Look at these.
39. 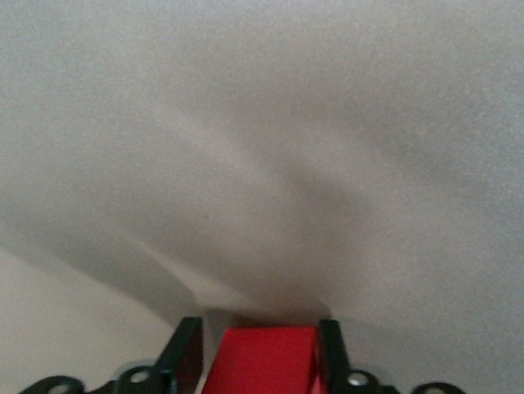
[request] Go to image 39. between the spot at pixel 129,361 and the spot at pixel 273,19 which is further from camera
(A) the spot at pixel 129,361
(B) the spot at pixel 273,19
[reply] A
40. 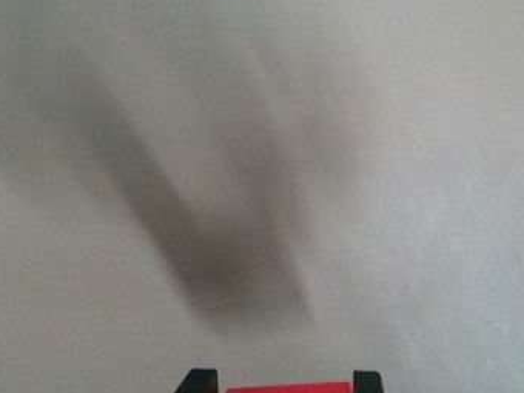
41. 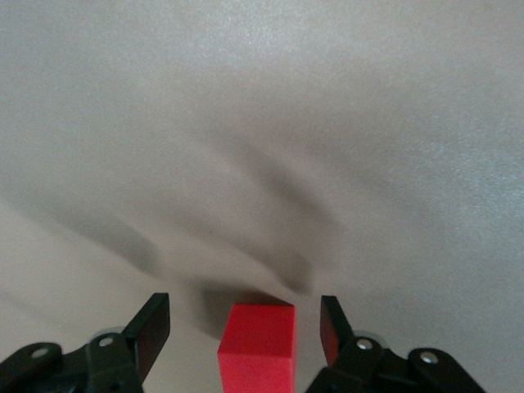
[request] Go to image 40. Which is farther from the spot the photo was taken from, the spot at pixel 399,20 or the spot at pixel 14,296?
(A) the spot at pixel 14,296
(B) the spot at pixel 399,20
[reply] A
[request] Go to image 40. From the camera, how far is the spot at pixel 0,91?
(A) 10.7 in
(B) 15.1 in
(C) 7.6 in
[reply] C
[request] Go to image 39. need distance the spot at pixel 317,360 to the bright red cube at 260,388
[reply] 1.0 in.
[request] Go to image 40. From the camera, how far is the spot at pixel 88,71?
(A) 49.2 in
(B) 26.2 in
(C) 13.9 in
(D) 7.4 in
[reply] D
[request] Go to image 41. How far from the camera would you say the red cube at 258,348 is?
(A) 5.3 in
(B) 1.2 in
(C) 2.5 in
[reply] A
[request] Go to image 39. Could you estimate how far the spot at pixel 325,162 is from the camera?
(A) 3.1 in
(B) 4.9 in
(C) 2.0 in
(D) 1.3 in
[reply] B
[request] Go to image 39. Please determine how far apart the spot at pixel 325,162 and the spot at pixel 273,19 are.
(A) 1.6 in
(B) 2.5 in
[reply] A
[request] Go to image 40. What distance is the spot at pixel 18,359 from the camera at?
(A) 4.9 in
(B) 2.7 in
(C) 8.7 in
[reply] C
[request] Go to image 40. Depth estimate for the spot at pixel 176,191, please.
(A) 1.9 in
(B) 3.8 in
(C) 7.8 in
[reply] C
